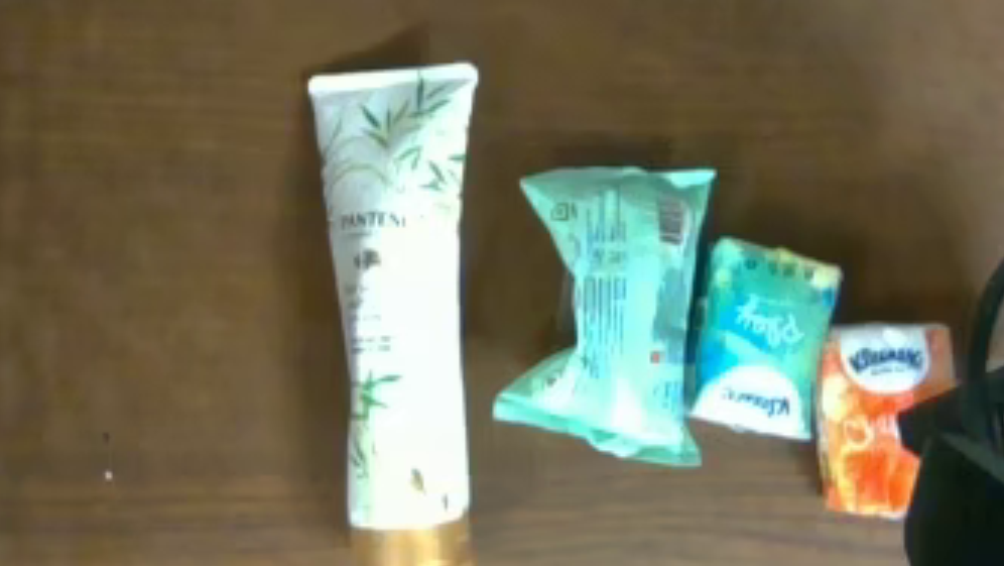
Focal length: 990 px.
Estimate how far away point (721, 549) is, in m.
0.423
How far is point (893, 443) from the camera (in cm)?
40.6
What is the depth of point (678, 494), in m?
0.425
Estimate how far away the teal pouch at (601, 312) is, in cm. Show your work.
Actual span ≈ 11.1 cm
Edges: (595, 445), (609, 170)
Span in the image = √((609 - 595)² + (445 - 170)²) = 275 px
Distance = focal length × actual span / span in the image = 990 × 11.1 / 275 = 40.0 cm
